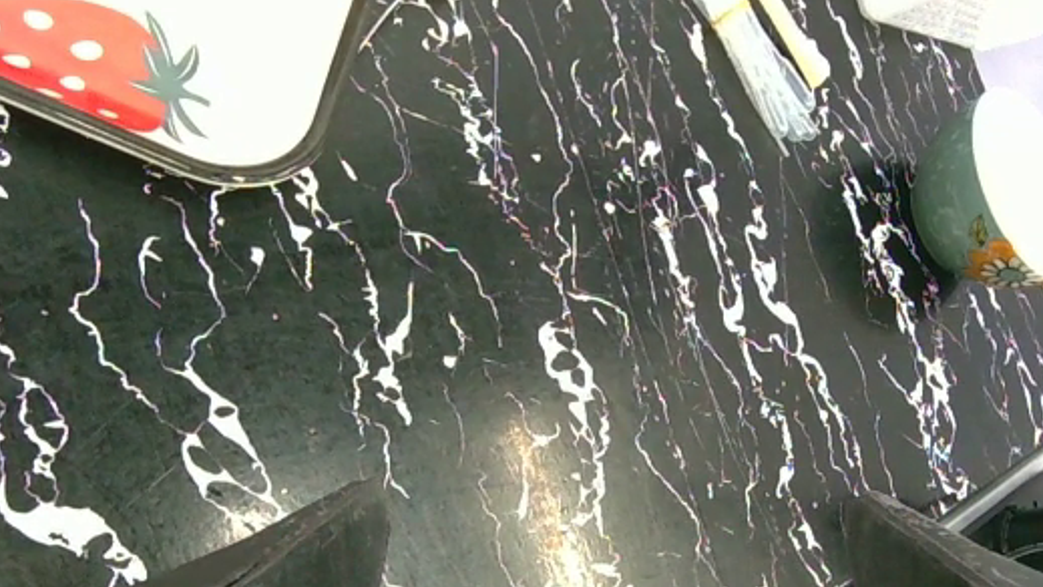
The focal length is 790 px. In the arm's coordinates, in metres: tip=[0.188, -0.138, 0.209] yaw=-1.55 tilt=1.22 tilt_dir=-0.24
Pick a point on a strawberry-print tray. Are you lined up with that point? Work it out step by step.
Strawberry-print tray: pixel (191, 41)
Going straight down, the gripper lands at: (320, 559)
Error right in the picture ≈ -0.077 m
Error up in the picture ≈ 0.201 m
Picture right, in the arm's axes = (cos(yaw), sin(yaw)) = (cos(-1.55), sin(-1.55)) = (0.021, -1.000)
Picture up, in the arm's axes = (-sin(yaw), cos(yaw)) = (1.000, 0.021)
Move = error right * picture right + error up * picture up = -0.077 * (0.021, -1.000) + 0.201 * (1.000, 0.021) = (0.199, 0.081) m
Target = tip + move = (0.188, -0.138) + (0.199, 0.081) = (0.387, -0.057) m
Distance to move = sqrt(0.199^2 + 0.081^2) = 0.215 m
Lined up (within 0.02 m)? 0.215 >= 0.02, so no
